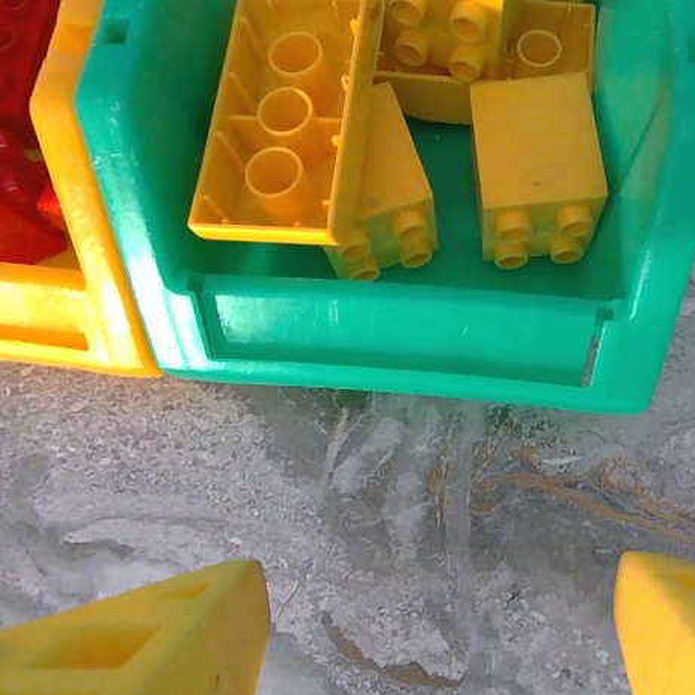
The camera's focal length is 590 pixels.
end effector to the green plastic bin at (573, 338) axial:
5.1 cm
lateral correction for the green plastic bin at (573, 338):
right
